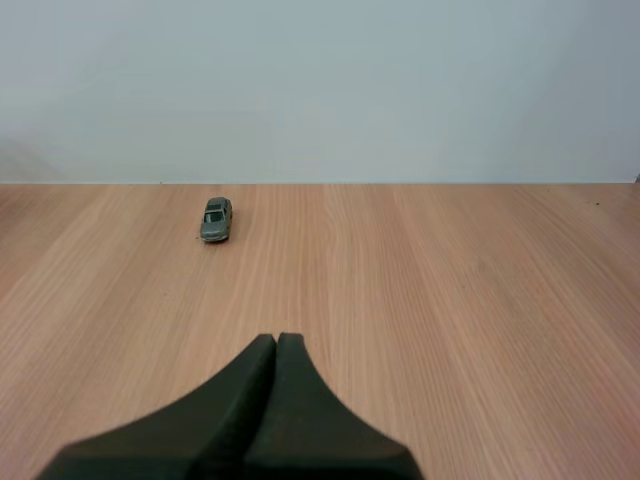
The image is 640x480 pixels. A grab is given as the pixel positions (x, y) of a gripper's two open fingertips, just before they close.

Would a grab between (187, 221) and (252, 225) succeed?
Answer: Yes

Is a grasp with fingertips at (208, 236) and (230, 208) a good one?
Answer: No

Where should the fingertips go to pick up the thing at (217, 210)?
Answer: [[194, 225], [241, 223]]

